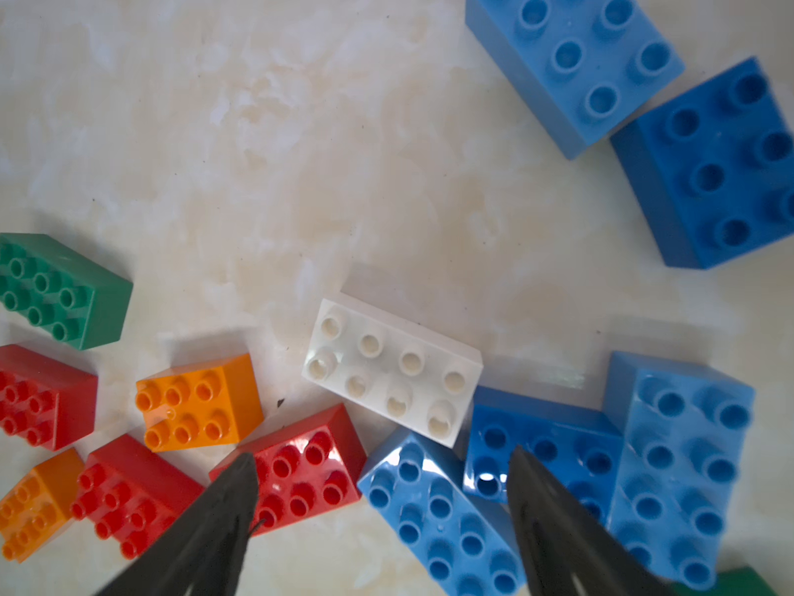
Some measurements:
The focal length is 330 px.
Query: Shift the hand to face the green brick @ 73,299: how much over and up or down in centimetres? Round it. Answer in a sentence.
Result: That's 14 cm to the left and 2 cm up.
Query: Work out whether, in its camera frame, the gripper shifts up or down to point straight at the light blue brick @ 585,58. Answer in a sentence.
Result: The gripper should go up.
Query: Does the end effector have to travel left to line up with the light blue brick @ 585,58? Return a boolean.
Result: False
Query: left/right distance from the fingertips to the orange brick @ 198,402
Answer in centimetres. Round it. Tell me briefly.
Result: Just about 8 cm to the left.
